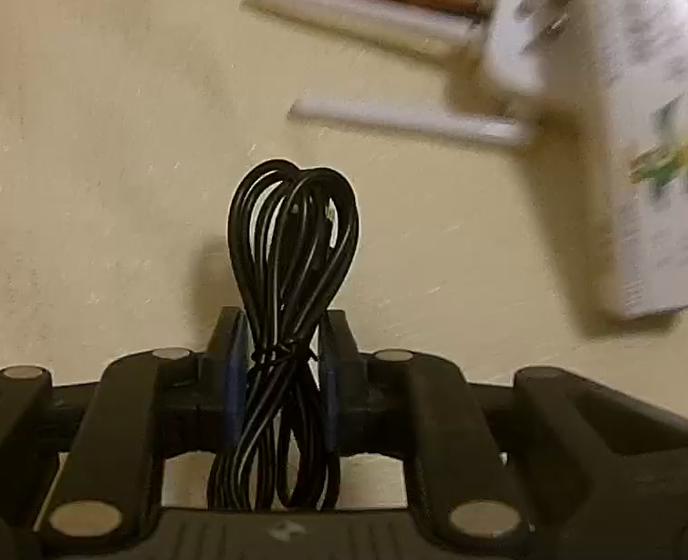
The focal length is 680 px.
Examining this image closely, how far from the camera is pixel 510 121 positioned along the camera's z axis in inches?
9.46

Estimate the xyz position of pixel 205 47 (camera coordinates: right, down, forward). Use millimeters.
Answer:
(-52, -88, 244)

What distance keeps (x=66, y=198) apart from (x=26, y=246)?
21 millimetres

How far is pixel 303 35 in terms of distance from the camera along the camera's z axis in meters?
0.25

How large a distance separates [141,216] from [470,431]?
158mm

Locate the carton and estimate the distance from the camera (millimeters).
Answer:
(652, 118), 193 millimeters

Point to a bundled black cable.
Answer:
(294, 237)

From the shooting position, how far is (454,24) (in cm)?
24.1

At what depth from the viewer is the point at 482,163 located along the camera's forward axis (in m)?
0.24

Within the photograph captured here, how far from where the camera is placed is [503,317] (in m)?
0.22

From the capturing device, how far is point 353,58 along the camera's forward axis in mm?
251

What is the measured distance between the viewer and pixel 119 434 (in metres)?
0.08

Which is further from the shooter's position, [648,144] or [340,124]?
[340,124]

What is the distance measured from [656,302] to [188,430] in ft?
0.50

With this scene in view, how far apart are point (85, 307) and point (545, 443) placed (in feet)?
0.51

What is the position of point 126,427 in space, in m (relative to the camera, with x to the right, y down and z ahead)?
(-0.027, 0.020, 0.083)

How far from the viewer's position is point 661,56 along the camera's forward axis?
0.630ft

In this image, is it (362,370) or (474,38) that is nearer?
(362,370)

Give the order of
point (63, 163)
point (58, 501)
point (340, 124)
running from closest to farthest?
point (58, 501) → point (63, 163) → point (340, 124)
